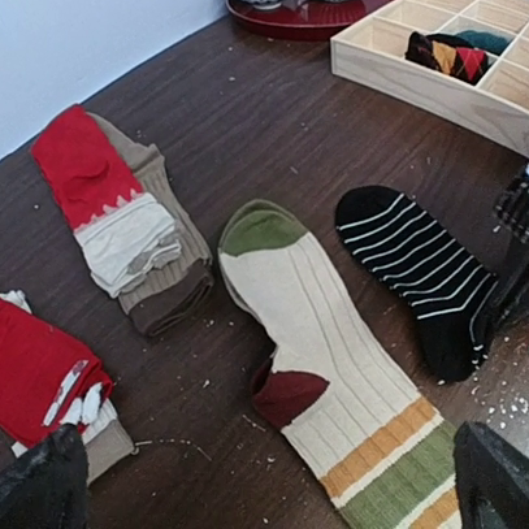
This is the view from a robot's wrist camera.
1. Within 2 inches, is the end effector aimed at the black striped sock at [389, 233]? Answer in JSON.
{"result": false}
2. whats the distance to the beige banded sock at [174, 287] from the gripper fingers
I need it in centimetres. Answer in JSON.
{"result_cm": 24.3}
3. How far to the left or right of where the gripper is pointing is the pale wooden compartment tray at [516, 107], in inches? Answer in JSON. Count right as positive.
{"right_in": 9.2}
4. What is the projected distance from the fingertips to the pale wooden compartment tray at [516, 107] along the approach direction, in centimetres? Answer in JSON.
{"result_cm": 31.8}
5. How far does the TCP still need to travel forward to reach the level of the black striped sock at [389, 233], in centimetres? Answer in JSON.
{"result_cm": 24.6}
